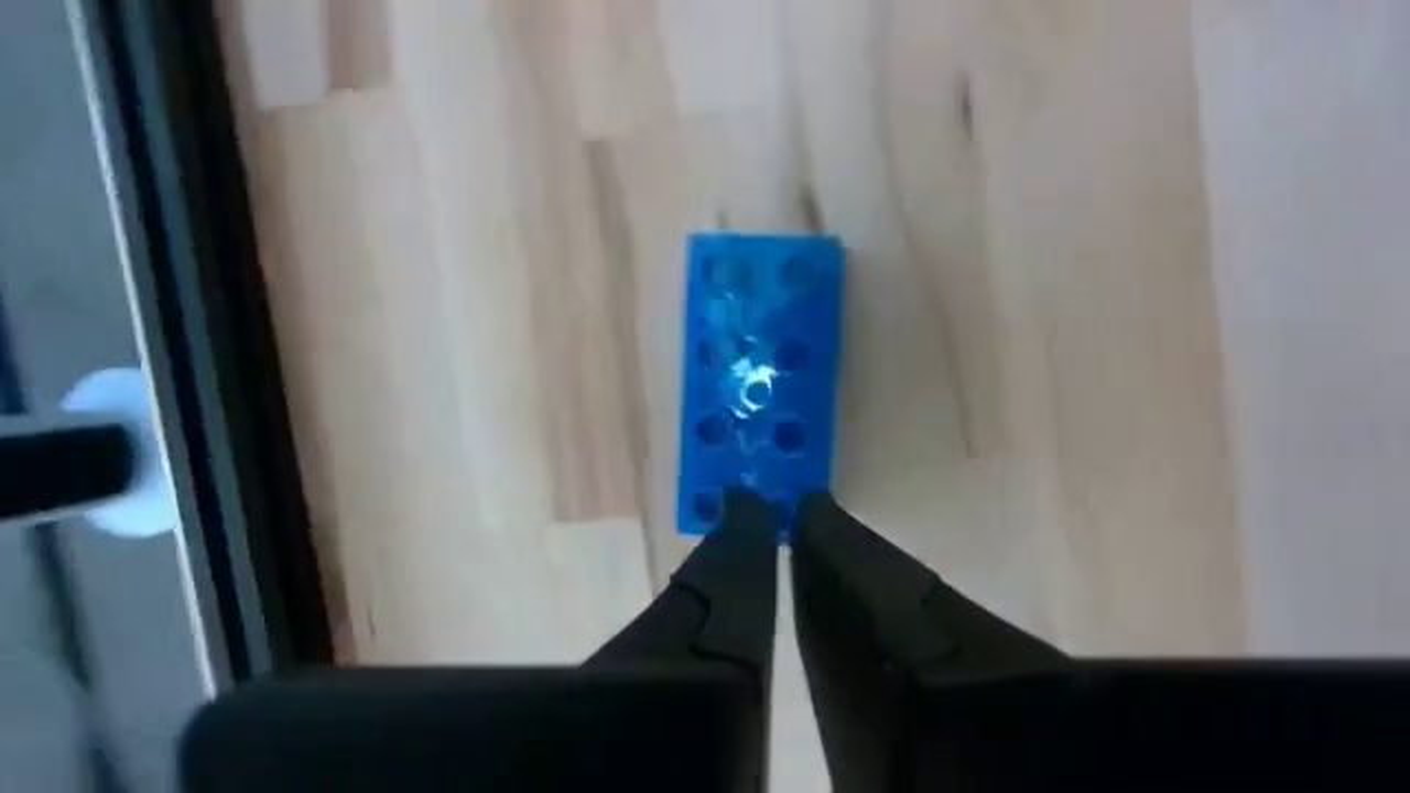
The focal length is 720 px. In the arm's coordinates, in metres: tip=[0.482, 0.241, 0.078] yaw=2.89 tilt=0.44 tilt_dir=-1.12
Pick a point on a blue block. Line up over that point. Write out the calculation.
Blue block: at (761, 278)
Spot straight below the gripper: (831, 480)
Error right in the image ~ -0.011 m
Error up in the image ~ 0.044 m
Image right, in the arm's axes = (cos(yaw), sin(yaw)) = (cos(2.89), sin(2.89)) = (-0.969, 0.249)
Image up, in the arm's axes = (-sin(yaw), cos(yaw)) = (-0.249, -0.969)
Move = error right * image right + error up * image up = -0.011 * (-0.969, 0.249) + 0.044 * (-0.249, -0.969) = (0.000, -0.045) m
New position = tip + move = (0.482, 0.241) + (0.000, -0.045) = (0.482, 0.196) m
Distance to move = sqrt(0.000**2 + (-0.045)**2) = 0.045 m
Lined up before the move (within 0.02 m)? 0.045 >= 0.02, so no
